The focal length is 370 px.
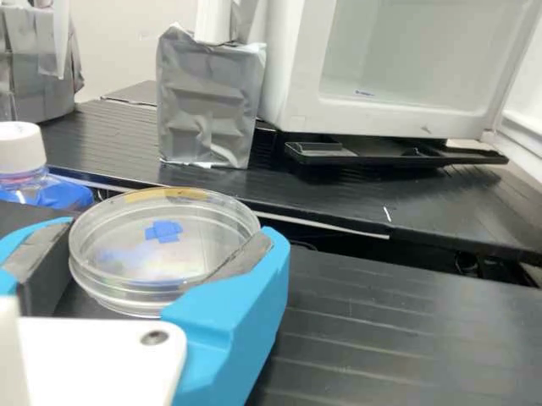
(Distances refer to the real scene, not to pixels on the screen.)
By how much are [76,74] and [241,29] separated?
23.0 cm

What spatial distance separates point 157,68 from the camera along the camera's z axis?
0.332 metres

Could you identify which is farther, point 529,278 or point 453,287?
point 529,278

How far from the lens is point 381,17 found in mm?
603

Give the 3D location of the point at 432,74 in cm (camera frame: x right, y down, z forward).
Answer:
(22.4, -18.2, 52.9)

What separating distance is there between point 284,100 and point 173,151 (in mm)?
120

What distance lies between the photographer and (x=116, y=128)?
0.454 metres

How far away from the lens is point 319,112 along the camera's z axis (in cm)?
37.9

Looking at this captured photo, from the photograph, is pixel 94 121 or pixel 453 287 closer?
pixel 453 287

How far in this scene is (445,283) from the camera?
196 millimetres

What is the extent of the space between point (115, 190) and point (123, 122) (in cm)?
18.8

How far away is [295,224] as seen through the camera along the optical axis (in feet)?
1.048

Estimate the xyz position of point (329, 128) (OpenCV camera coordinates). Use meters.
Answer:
(0.058, -0.080, 0.392)

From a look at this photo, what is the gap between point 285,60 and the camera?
35.7cm

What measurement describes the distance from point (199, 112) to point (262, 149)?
11.3 cm

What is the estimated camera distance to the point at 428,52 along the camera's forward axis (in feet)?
1.753

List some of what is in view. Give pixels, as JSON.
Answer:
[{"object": "petri dish", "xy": [118, 254]}]

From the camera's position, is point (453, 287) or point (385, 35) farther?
point (385, 35)
